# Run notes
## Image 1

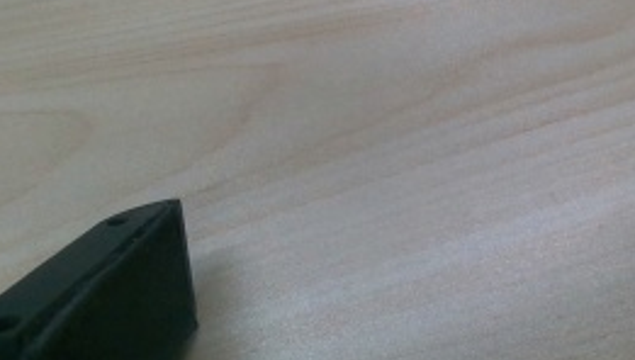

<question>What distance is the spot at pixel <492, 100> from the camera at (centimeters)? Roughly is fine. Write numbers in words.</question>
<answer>Twelve centimetres</answer>
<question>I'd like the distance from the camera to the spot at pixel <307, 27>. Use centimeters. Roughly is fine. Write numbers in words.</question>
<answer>Thirteen centimetres</answer>
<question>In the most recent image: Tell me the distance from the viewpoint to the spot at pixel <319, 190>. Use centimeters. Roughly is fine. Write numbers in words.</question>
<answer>Eleven centimetres</answer>
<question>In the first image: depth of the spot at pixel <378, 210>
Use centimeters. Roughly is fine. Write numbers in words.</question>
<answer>Eleven centimetres</answer>
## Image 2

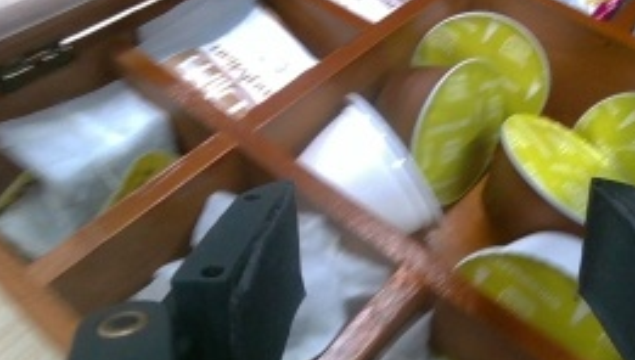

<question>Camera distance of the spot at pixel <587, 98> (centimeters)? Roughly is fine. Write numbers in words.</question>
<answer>Twenty centimetres</answer>
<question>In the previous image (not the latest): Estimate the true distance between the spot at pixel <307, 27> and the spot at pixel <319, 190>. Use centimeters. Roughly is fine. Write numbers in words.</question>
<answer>Five centimetres</answer>
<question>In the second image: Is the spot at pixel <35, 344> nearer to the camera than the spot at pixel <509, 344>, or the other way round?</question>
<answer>The spot at pixel <509, 344></answer>
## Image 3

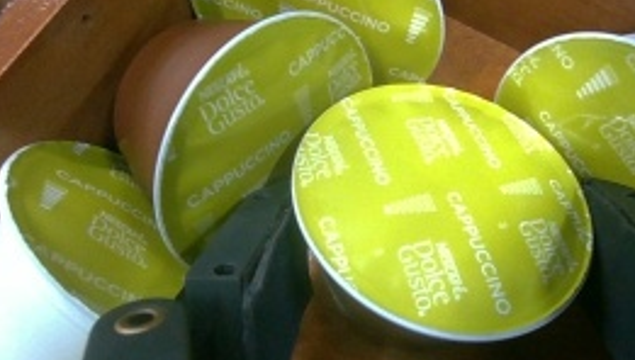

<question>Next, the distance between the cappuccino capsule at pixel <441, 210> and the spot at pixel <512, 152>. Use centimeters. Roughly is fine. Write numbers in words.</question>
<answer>Two centimetres</answer>
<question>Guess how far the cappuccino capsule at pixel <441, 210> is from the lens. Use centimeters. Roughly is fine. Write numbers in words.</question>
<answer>Eight centimetres</answer>
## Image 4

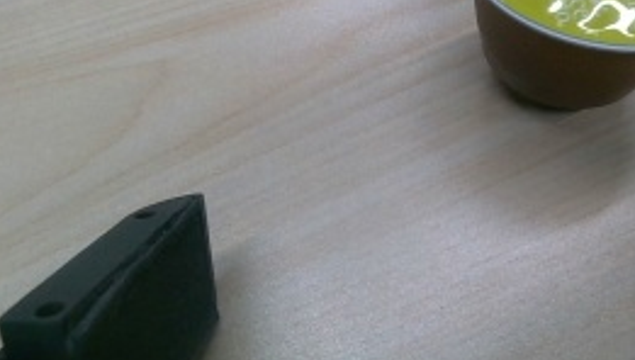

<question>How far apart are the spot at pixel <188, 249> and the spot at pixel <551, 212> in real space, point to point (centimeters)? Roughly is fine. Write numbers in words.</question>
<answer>Seven centimetres</answer>
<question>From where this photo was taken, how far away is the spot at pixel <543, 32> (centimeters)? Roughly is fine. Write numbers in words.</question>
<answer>Eight centimetres</answer>
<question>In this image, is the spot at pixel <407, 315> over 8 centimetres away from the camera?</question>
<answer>Yes</answer>
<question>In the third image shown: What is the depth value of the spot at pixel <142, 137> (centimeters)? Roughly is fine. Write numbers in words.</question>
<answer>Nine centimetres</answer>
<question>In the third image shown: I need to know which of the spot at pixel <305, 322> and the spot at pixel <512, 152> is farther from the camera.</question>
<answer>The spot at pixel <305, 322></answer>
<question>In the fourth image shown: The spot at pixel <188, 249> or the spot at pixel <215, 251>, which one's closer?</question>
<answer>The spot at pixel <188, 249></answer>
